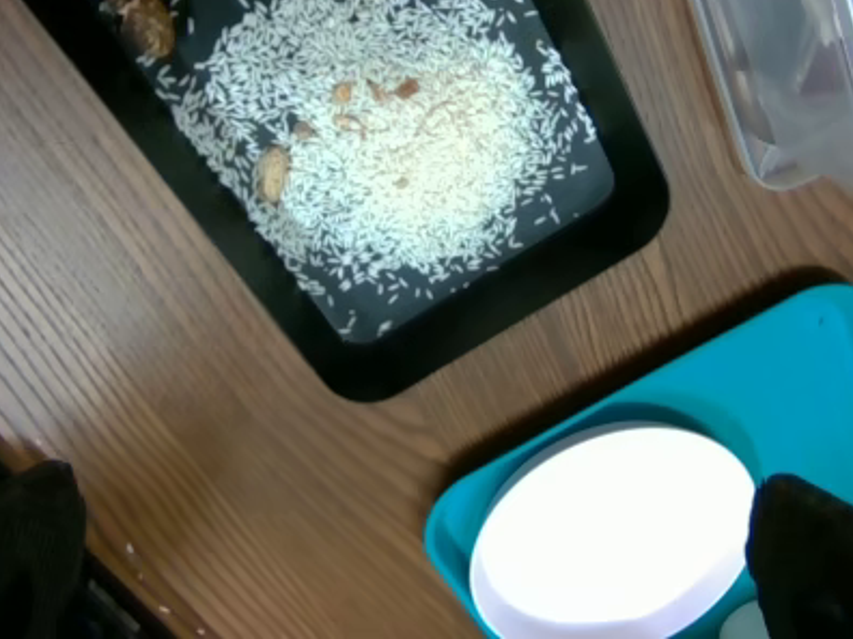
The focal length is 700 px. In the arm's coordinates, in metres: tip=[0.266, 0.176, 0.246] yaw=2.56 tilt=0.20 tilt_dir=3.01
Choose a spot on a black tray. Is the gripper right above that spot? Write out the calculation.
Black tray: pixel (367, 371)
Spot straight below the gripper: (324, 134)
Error right in the picture ~ 0.018 m
Error up in the picture ~ -0.127 m
Picture right, in the arm's axes = (cos(yaw), sin(yaw)) = (cos(2.56), sin(2.56)) = (-0.836, 0.549)
Picture up, in the arm's axes = (-sin(yaw), cos(yaw)) = (-0.549, -0.836)
Move = error right * picture right + error up * picture up = 0.018 * (-0.836, 0.549) + (-0.127) * (-0.549, -0.836) = (0.055, 0.116) m
Goal = tip + move = (0.266, 0.176) + (0.055, 0.116) = (0.321, 0.292) m
Distance to move = sqrt(0.055**2 + 0.116**2) = 0.128 m
Lined up (within 0.02 m)? 0.128 >= 0.02, so no
